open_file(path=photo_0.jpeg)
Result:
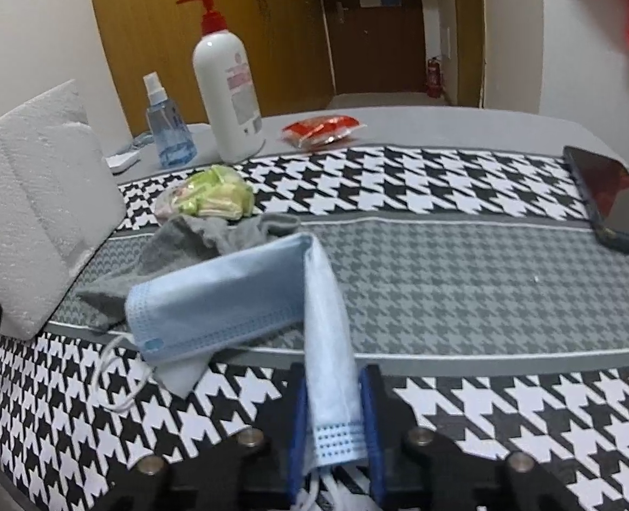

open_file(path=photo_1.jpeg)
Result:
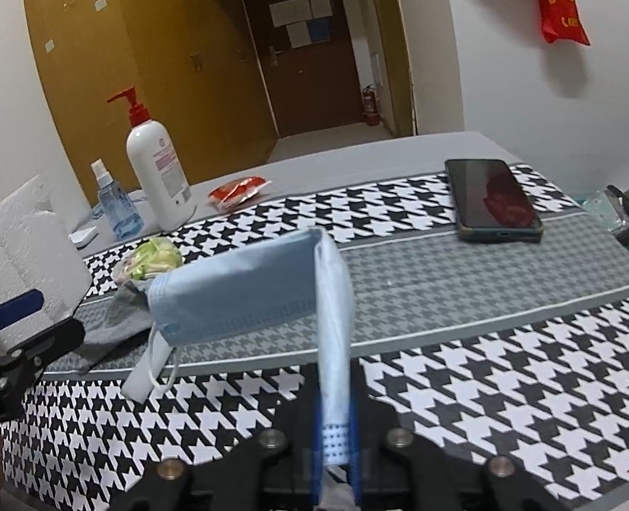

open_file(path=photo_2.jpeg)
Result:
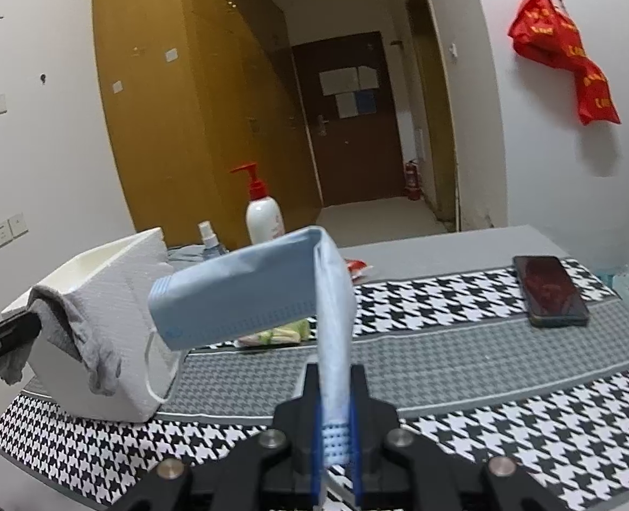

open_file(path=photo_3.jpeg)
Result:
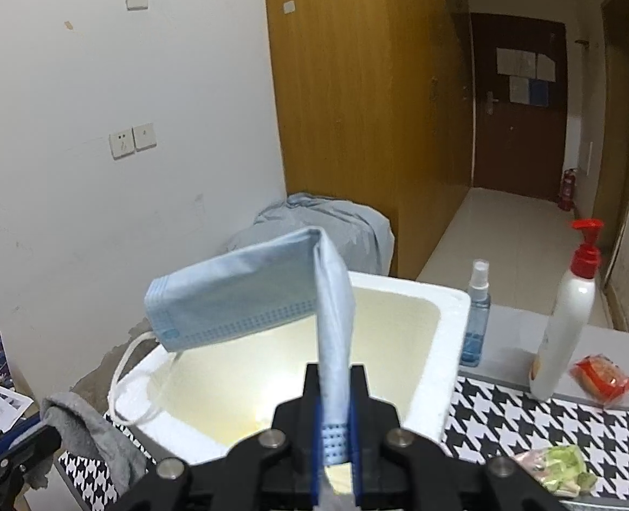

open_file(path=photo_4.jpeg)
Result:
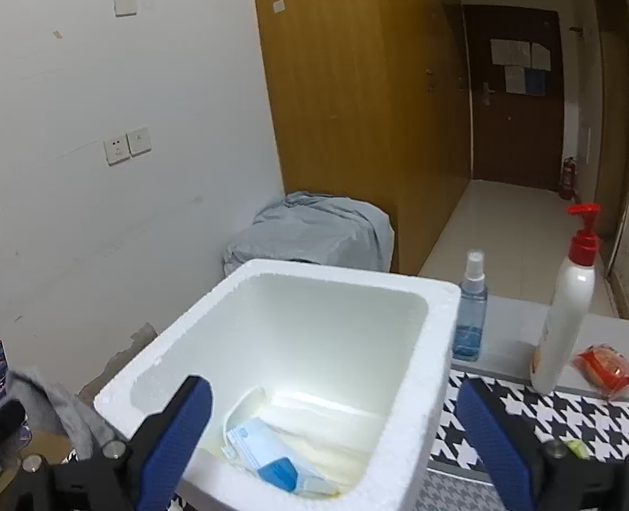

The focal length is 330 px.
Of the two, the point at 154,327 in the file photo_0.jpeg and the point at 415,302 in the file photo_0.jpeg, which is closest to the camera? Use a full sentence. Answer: Of the point at 154,327 in the file photo_0.jpeg and the point at 415,302 in the file photo_0.jpeg, the shallower in depth is the point at 154,327 in the file photo_0.jpeg.
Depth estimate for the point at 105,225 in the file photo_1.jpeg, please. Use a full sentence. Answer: The photo places the point at 105,225 in the file photo_1.jpeg at a depth of 54.2 centimeters.
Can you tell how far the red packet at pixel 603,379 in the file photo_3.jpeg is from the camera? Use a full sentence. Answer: The estimated depth of the red packet at pixel 603,379 in the file photo_3.jpeg from the camera is 25.0 centimeters.
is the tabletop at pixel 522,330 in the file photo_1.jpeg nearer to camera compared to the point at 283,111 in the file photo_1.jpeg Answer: Yes.
